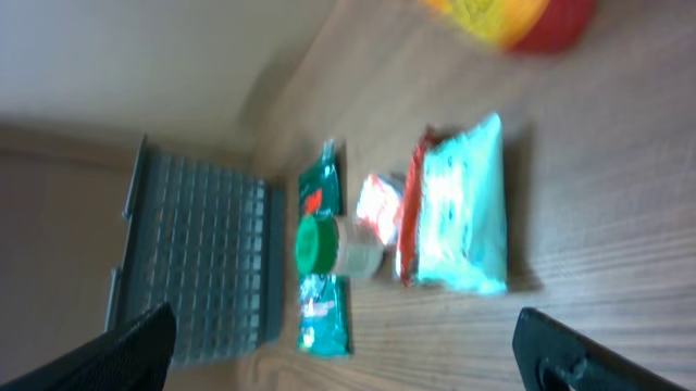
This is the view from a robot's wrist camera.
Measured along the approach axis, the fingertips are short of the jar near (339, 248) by 24 cm.
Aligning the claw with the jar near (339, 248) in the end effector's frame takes 1 cm to the left and 13 cm down.
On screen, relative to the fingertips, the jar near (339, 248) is higher.
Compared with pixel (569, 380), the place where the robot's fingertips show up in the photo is higher.
